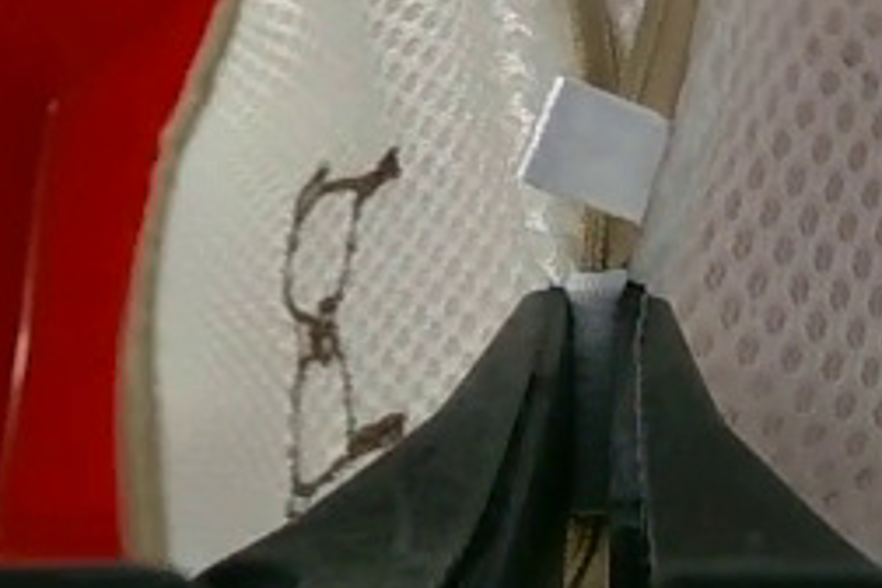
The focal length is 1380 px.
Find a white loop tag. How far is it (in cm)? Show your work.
Pixel: (600, 145)
Endpoints: (537, 127), (656, 170)
Apparent size = √((656 - 537)² + (170 - 127)²) = 127 px
Actual size ≈ 1.3 cm
Depth = focal length × actual size / apparent size = 1380 × 1.3 / 127 = 14.1 cm
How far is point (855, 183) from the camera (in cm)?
15.8
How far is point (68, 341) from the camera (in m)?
0.72
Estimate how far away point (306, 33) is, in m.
0.21
